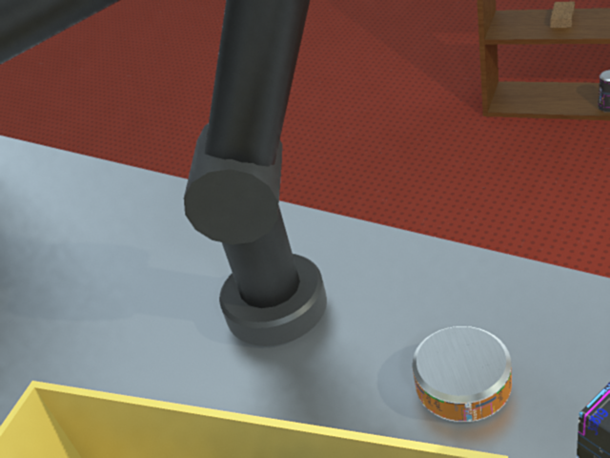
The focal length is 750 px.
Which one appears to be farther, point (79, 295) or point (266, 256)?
point (79, 295)

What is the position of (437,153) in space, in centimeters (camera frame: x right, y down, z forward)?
(43.8, -25.1, 249.0)

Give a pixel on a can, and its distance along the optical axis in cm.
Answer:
[462,373], 64.3 cm

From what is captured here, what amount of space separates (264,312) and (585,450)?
38.8 centimetres

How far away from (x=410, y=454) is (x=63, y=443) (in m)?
0.32

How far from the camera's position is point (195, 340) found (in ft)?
2.58

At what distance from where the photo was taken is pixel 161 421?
22.94 inches

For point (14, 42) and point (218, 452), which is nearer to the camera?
point (14, 42)

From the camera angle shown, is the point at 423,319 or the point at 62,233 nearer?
the point at 423,319

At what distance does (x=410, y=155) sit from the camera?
251.2cm

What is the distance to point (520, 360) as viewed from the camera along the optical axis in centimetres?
68.5

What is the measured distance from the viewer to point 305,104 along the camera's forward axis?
2.90 meters

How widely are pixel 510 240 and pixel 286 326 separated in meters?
1.49

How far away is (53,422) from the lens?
25.06 inches

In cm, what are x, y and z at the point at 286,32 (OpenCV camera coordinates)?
(-1.4, -14.8, 56.8)

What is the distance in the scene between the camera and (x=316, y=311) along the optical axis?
2.486 ft

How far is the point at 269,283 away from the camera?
0.73 m

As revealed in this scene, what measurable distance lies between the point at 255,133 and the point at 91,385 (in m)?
0.33
